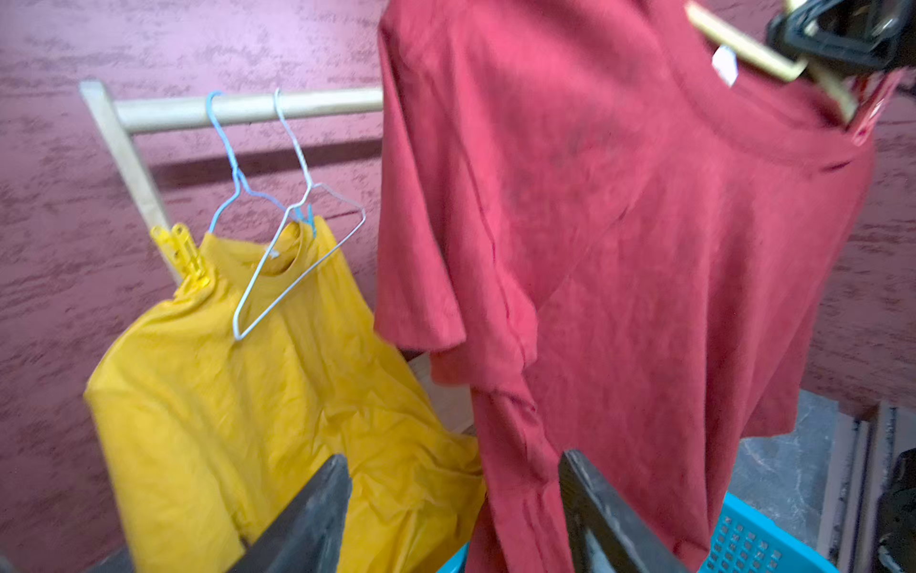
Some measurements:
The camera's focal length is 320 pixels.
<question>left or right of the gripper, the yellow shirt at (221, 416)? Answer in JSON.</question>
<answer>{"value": "left"}</answer>
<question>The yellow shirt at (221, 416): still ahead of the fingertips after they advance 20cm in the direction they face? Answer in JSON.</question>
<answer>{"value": false}</answer>
